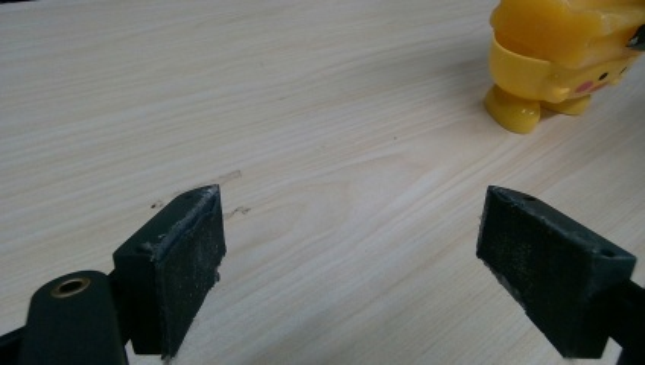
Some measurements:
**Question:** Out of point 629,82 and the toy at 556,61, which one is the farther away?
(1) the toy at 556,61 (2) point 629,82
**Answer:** 2

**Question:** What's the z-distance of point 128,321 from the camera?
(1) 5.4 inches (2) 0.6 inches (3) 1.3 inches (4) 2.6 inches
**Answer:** 4

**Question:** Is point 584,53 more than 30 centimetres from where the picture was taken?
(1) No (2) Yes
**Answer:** 1

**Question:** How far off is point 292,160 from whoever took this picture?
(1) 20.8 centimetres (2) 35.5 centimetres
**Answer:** 1

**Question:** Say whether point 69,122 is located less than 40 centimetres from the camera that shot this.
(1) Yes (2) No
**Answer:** 1

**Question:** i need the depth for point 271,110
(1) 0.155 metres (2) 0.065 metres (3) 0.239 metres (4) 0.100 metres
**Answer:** 3

